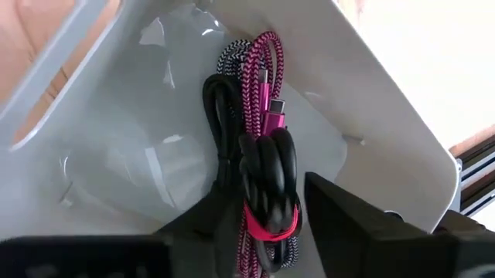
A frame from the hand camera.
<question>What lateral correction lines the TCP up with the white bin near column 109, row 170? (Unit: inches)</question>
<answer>left: 3.8</answer>
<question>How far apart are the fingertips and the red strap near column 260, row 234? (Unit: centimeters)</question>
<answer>2.4</answer>
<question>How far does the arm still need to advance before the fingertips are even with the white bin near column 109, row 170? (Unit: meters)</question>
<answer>0.037</answer>
